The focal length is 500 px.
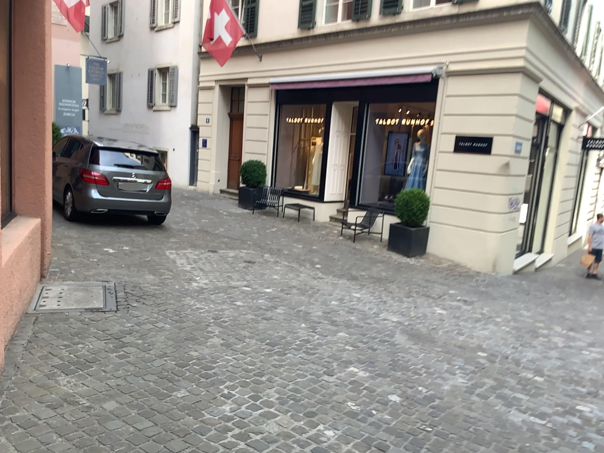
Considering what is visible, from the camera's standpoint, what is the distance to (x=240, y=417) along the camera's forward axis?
9.12 ft

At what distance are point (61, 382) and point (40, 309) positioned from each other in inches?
55.6

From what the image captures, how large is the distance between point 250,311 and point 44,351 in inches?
77.3

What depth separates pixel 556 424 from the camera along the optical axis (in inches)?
131

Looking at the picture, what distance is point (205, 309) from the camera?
4.73m

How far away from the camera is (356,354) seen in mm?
4094

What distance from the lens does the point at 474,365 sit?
429 centimetres

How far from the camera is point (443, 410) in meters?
3.26

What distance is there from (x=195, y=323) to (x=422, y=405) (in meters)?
1.99

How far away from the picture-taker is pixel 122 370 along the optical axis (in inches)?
126

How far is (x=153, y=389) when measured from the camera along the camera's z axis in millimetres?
2988

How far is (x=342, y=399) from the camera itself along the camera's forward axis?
10.5 feet

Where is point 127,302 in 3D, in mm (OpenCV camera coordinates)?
(-1559, 692, 4621)

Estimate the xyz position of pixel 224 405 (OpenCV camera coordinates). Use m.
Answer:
(-0.42, 1.03, 2.89)

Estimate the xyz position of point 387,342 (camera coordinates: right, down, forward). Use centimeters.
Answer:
(81, 105, 456)
